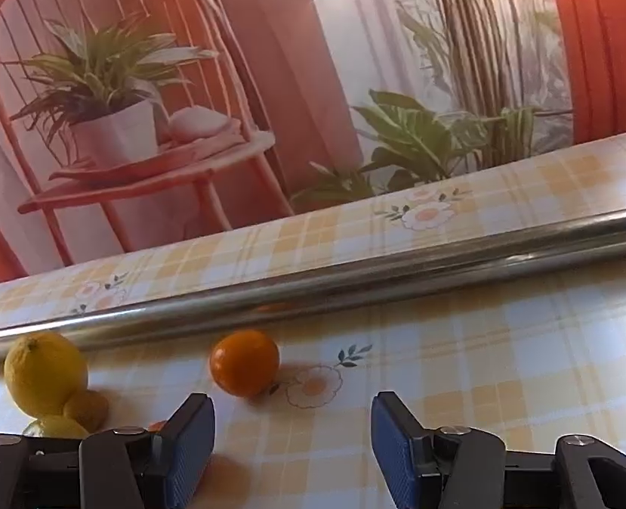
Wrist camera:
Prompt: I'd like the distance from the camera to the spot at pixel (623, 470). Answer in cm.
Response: 7.5 cm

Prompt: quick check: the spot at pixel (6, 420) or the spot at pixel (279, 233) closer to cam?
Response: the spot at pixel (6, 420)

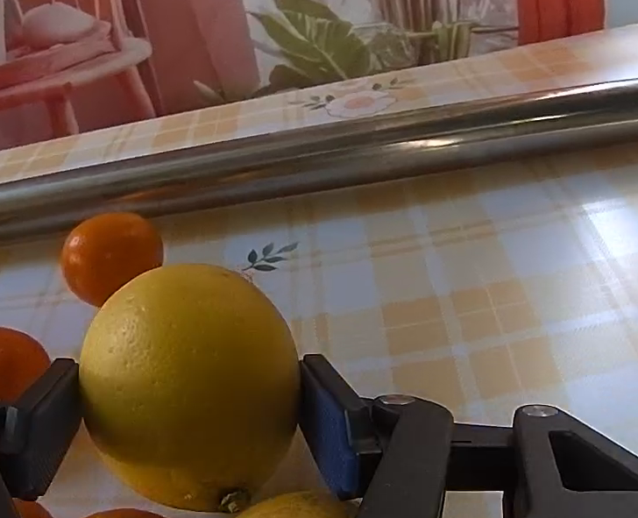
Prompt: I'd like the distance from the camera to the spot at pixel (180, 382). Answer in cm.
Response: 11.6 cm

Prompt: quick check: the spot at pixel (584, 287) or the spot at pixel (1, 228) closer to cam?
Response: the spot at pixel (584, 287)

